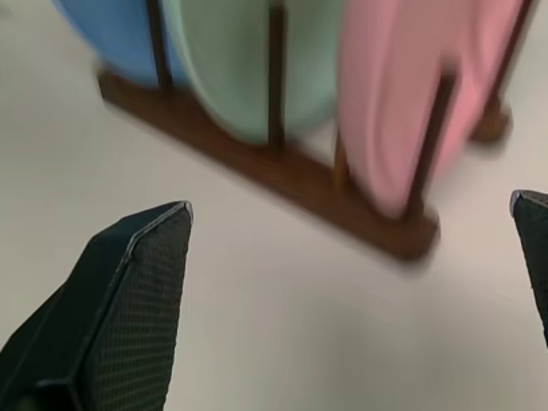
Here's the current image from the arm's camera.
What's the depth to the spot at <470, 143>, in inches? around 11.8in
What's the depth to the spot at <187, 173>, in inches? around 11.2in
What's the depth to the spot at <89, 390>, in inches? around 2.4in
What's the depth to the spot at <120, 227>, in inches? around 3.2in
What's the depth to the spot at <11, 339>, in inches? around 2.5in
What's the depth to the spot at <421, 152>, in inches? around 8.3in
